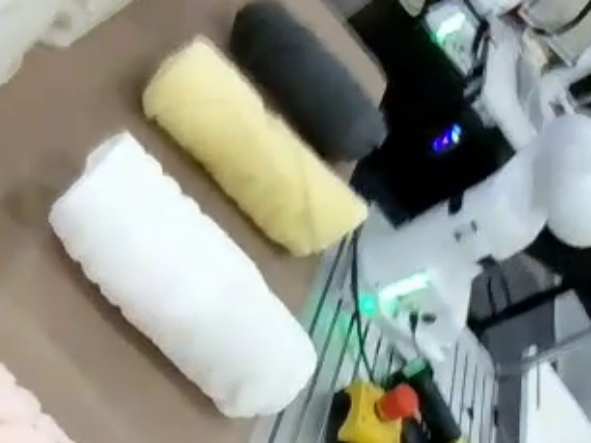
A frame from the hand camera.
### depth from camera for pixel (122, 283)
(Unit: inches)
17.5

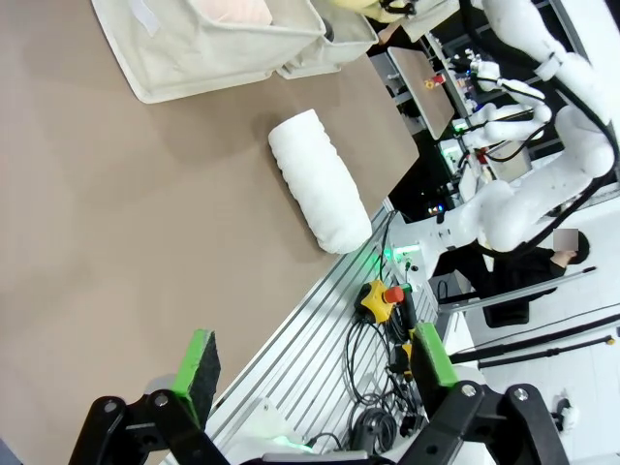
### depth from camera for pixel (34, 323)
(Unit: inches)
8.5

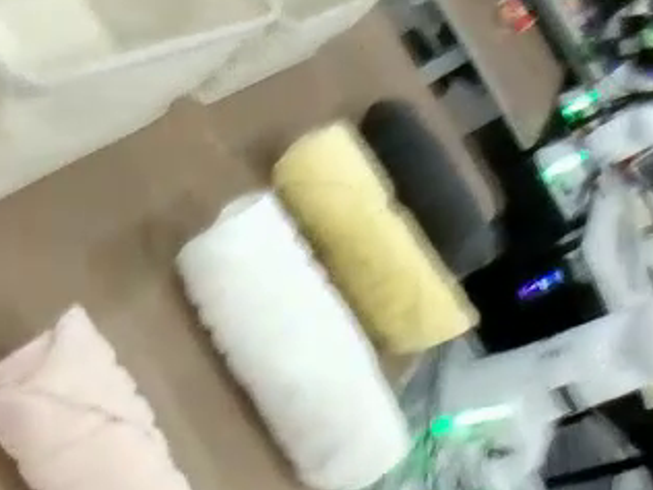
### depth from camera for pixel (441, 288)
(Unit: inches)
26.1

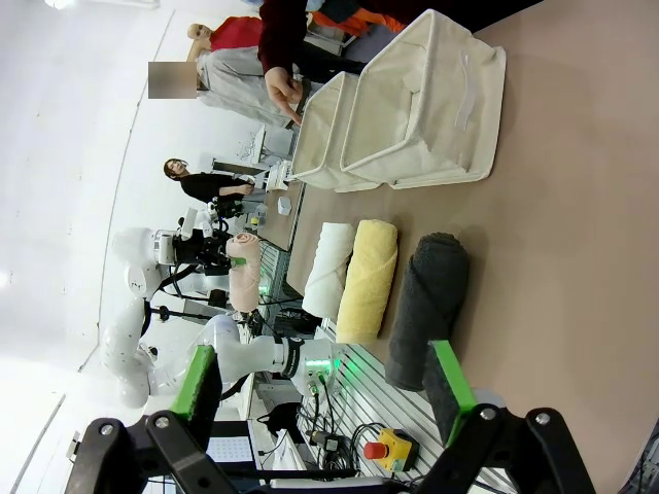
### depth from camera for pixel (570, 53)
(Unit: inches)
13.6

